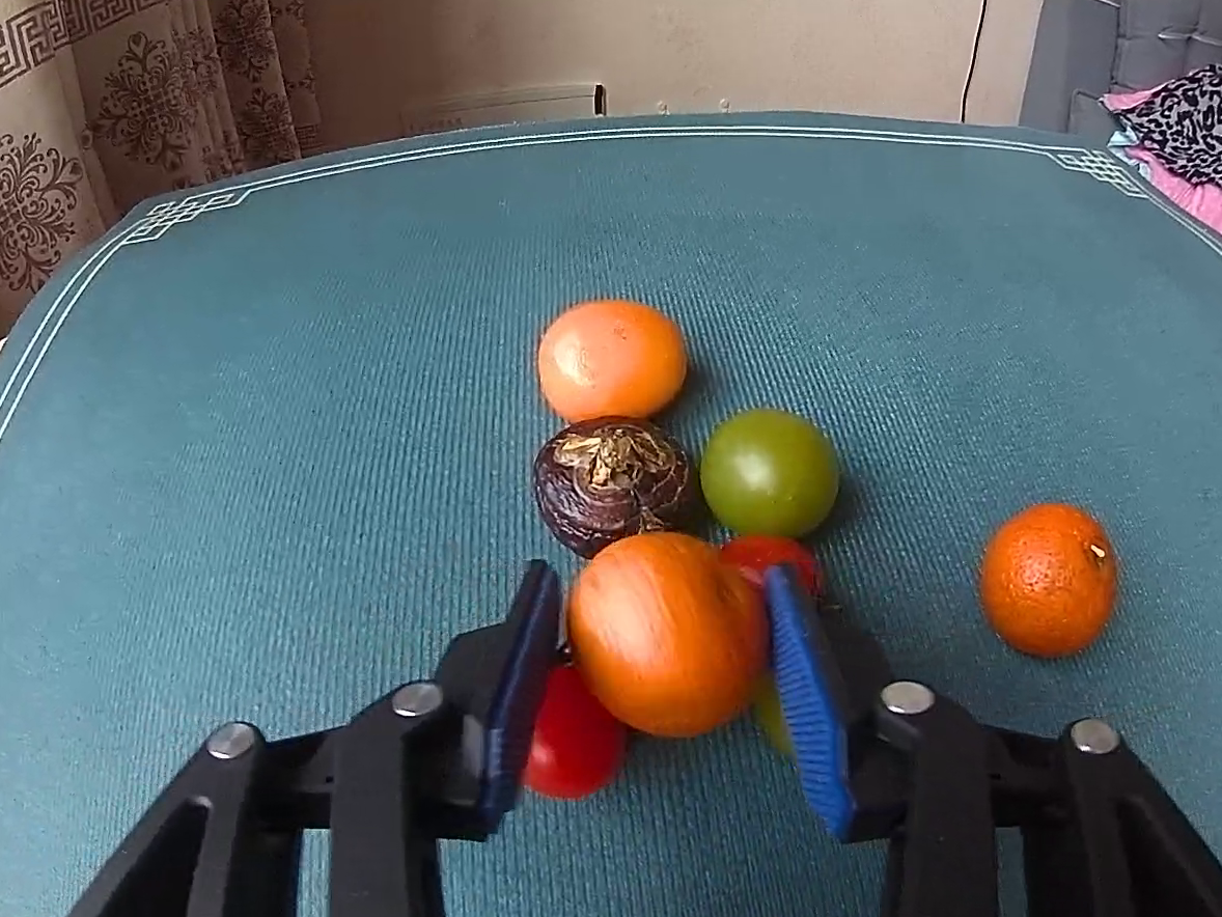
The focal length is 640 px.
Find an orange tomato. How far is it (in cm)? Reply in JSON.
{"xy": [665, 633], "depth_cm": 10.1}
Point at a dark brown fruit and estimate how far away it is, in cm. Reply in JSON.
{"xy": [613, 482], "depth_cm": 14.9}
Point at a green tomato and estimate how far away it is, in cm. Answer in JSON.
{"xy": [769, 472], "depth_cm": 14.7}
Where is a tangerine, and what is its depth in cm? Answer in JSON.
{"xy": [1049, 581], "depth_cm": 12.7}
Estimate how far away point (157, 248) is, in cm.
25.6
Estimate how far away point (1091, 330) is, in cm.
23.8
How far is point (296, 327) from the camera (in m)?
0.21
